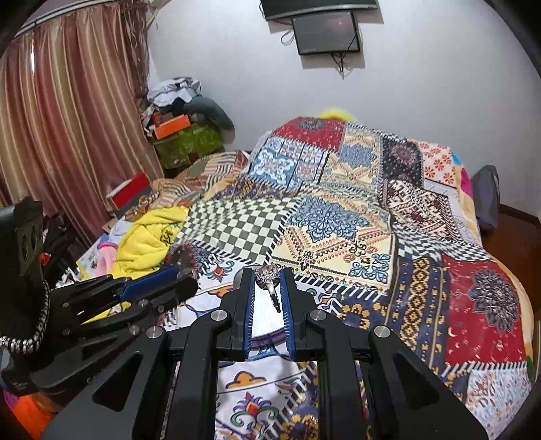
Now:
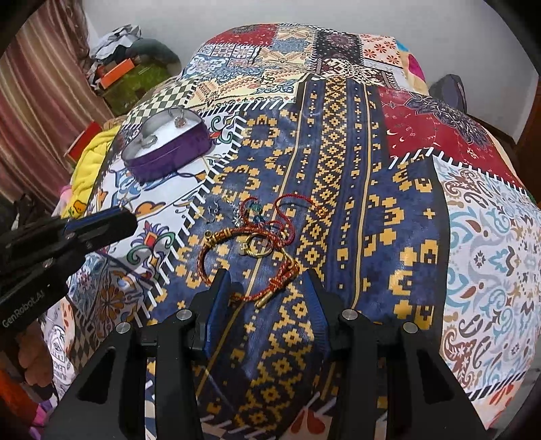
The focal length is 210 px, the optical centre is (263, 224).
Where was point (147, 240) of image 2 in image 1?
[248, 407]
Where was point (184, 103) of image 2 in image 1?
[271, 247]
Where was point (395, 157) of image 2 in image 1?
[448, 365]
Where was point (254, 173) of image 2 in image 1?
hidden
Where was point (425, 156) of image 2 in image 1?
[467, 372]
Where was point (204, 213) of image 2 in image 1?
[306, 399]
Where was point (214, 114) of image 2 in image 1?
[309, 285]
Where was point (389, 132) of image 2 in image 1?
[450, 331]
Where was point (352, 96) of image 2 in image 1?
[431, 288]
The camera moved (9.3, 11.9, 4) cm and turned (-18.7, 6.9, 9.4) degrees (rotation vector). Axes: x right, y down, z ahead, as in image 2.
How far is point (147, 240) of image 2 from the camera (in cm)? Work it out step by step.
In image 1: (248, 407)
Lens distortion: too large to triangulate
Depth by eye: about 16.1 cm
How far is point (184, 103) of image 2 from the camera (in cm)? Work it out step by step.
In image 1: (271, 247)
Lens distortion: too large to triangulate
Depth by eye: about 26.7 cm
